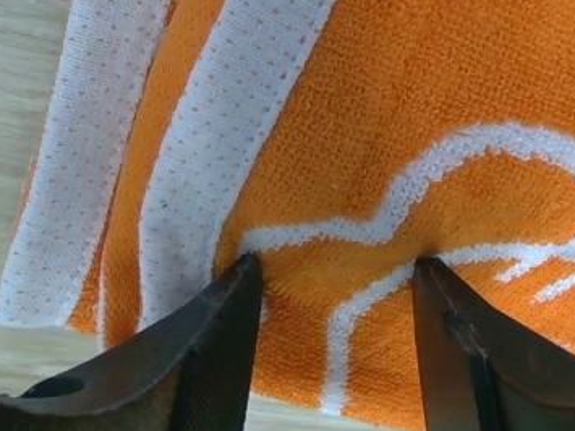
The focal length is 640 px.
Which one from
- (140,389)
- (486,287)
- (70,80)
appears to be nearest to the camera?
(140,389)

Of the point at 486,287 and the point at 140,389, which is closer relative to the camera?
the point at 140,389

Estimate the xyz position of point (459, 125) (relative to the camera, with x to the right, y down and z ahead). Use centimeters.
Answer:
(3.6, -1.9, 13.0)

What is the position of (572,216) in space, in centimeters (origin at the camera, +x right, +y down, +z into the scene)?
(6.5, 0.0, 14.0)

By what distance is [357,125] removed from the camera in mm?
129

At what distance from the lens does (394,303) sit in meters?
0.150

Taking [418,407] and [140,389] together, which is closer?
[140,389]

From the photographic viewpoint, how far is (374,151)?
13.2 cm

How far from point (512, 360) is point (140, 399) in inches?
1.88

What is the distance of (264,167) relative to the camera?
132mm

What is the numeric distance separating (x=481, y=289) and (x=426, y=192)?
1.21 inches

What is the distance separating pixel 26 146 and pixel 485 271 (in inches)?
4.14

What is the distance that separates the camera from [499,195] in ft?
0.451

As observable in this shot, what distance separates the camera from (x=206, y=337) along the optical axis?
0.315 feet

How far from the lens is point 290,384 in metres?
0.159

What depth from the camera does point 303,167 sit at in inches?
5.22

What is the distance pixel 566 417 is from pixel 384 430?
0.482ft

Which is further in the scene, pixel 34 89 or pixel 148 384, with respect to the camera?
pixel 34 89

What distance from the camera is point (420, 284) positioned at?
0.133 meters

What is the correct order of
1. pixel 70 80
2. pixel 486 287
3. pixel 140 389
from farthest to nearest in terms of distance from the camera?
pixel 486 287 → pixel 70 80 → pixel 140 389

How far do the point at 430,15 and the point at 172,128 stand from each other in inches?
2.17

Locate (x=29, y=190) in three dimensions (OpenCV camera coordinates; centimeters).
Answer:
(-5.3, -0.5, 13.7)
